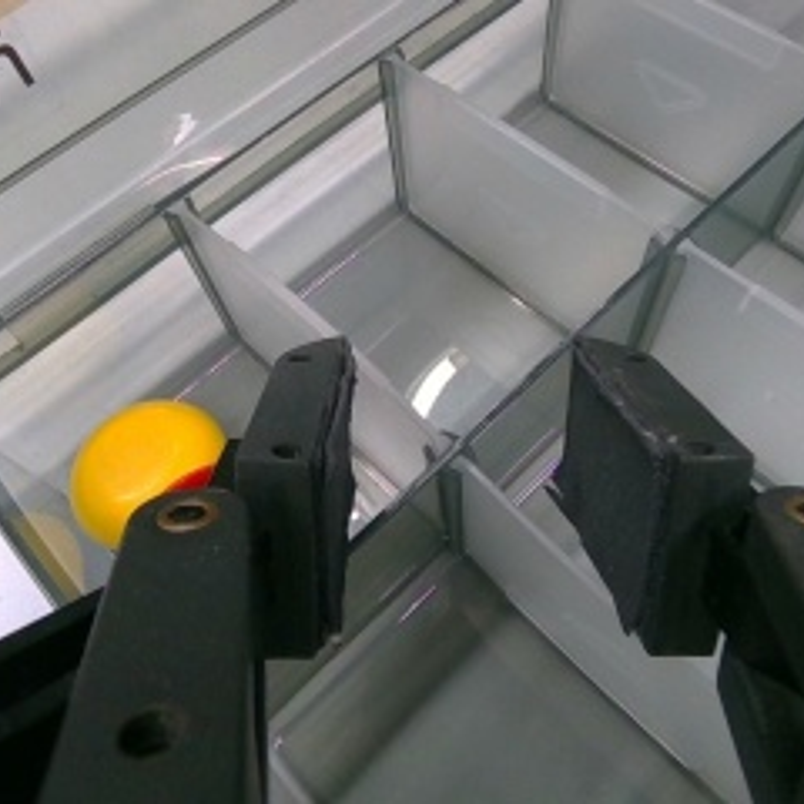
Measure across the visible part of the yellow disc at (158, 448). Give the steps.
True size ≈ 2.7 cm
Edges: (74, 508), (206, 416)
Size in the image = sqrt((206 - 74)^2 + (508 - 416)^2) = 161 px
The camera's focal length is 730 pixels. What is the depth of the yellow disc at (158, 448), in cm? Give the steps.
Distance from the camera = focal length * true size / size in the image = 730 * 2.7 / 161 = 12.2 cm
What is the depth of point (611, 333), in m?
0.115
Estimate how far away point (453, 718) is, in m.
0.119
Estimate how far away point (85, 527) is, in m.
0.126
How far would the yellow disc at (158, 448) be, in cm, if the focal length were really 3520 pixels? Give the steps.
Distance from the camera = focal length * true size / size in the image = 3520 * 2.7 / 161 = 59.0 cm
